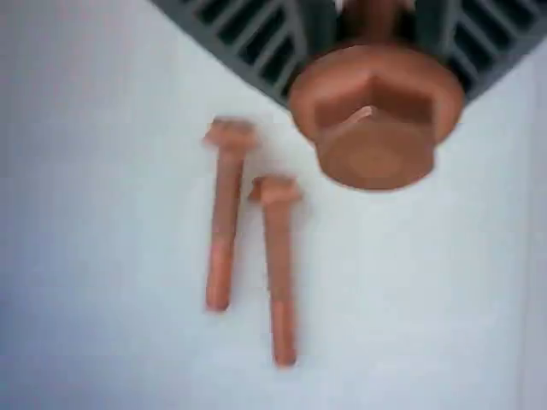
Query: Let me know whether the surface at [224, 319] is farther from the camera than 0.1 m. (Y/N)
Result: Y
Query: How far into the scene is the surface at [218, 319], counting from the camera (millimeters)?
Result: 275 mm
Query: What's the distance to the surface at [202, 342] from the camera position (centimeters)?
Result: 27.2 cm
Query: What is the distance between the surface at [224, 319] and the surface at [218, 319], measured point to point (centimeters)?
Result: 0.4 cm
